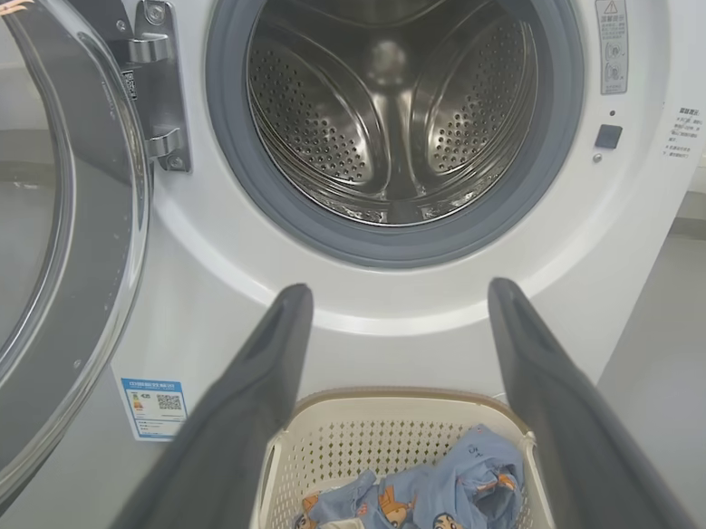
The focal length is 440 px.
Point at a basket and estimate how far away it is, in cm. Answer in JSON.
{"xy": [382, 430], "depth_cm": 53.5}
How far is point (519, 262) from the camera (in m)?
0.48
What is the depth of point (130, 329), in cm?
44.9
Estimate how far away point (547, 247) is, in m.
0.47
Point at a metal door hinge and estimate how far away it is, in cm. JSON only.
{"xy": [148, 62], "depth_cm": 32.8}
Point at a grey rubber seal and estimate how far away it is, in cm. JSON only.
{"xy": [390, 247], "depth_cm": 46.5}
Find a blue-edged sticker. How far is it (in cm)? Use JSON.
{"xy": [156, 403], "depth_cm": 50.6}
